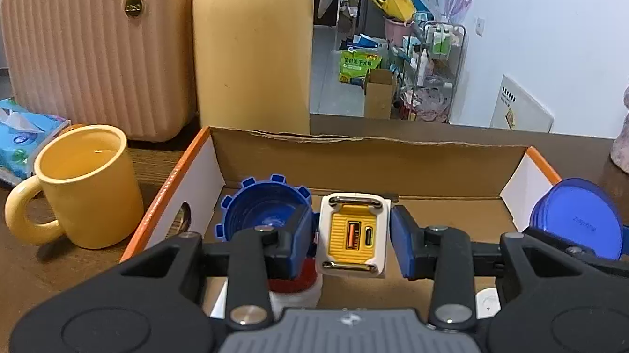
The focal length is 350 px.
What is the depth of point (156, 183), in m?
0.327
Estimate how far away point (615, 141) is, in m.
0.471
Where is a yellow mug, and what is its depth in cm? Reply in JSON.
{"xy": [102, 200], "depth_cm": 22.5}
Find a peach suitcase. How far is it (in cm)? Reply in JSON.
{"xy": [97, 33], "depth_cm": 30.3}
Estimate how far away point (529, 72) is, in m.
1.196
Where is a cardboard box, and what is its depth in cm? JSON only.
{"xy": [381, 84], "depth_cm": 204.3}
